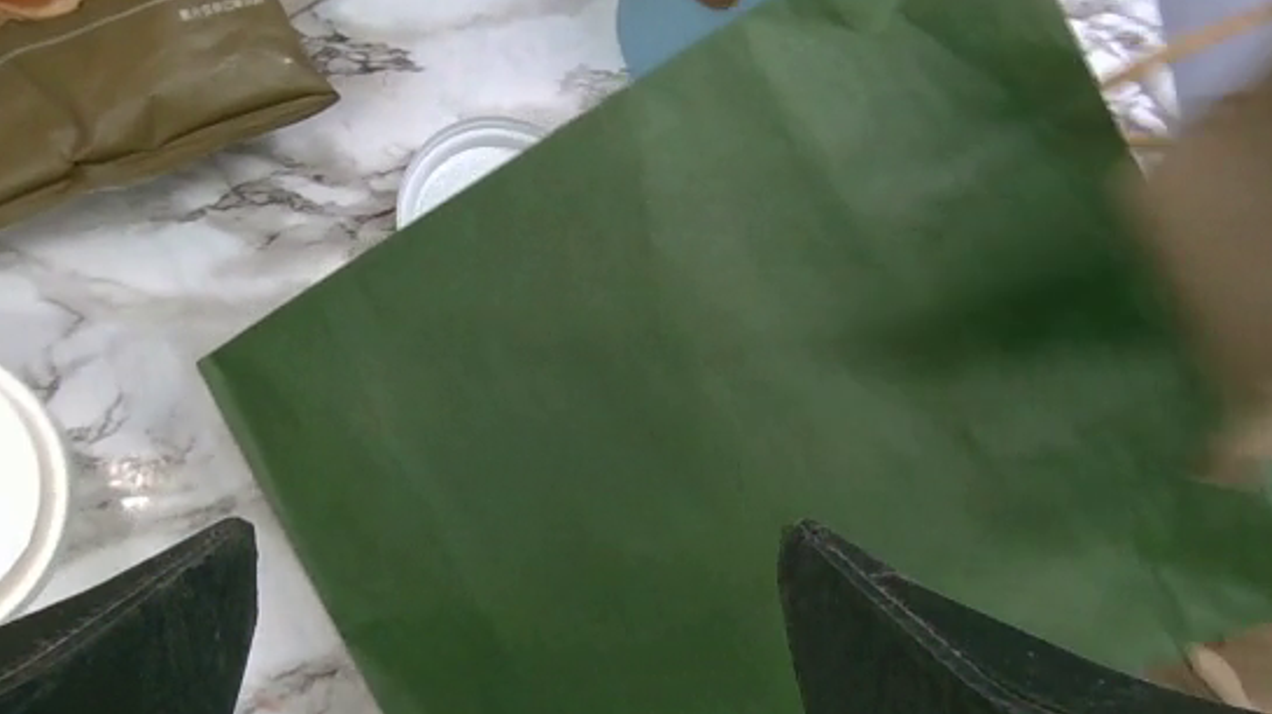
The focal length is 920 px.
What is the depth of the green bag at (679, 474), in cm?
26.9
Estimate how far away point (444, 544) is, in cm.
28.7
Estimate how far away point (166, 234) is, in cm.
38.1
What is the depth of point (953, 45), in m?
0.231
